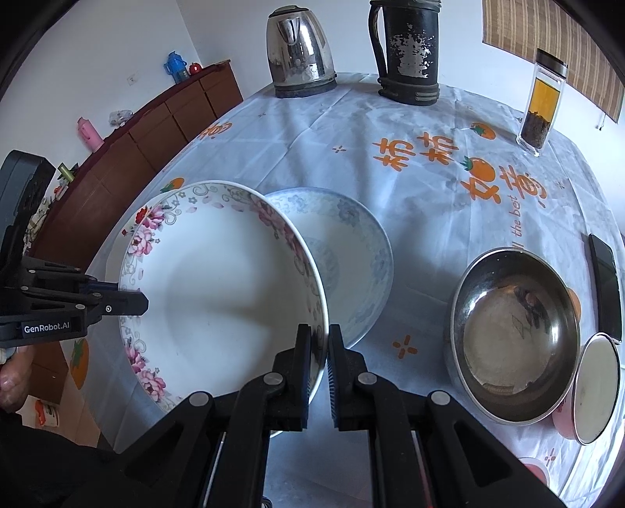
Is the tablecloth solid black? No, the tablecloth is pale with orange prints.
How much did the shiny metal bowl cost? Can't tell from the photo.
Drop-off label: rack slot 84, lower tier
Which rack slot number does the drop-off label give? The label gives rack slot 84.
hey which is further back, the long brown wooden sideboard at (156, 137) or the spot at pixel (479, 251) the long brown wooden sideboard at (156, 137)
i need the depth for the blue-patterned plate at (348, 258)
Give it in inches. I'd estimate 8.5 inches.
Guess how far the spot at pixel (280, 222) is from the lens. Give it in inches. 5.2 inches from the camera.
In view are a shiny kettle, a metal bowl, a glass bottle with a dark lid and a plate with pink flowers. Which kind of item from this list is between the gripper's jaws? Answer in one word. Plate
